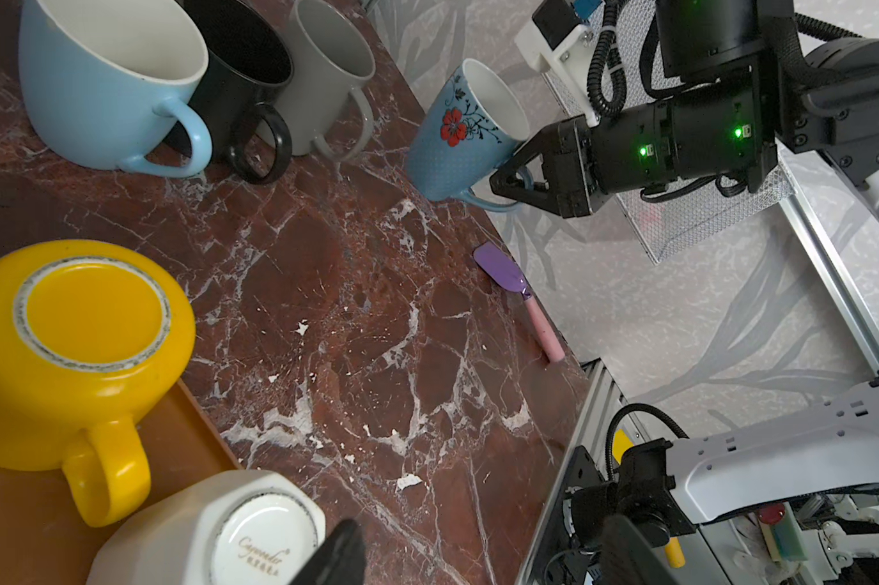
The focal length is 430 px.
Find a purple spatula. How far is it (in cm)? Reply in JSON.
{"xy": [492, 258], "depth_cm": 64.3}
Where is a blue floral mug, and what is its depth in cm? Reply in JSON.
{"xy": [475, 126], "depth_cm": 34.7}
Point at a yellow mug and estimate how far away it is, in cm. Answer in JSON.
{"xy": [74, 325], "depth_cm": 17.8}
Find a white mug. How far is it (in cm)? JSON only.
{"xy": [189, 573], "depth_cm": 16.5}
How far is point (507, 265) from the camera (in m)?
0.659
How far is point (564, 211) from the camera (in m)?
0.335
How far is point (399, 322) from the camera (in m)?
0.460
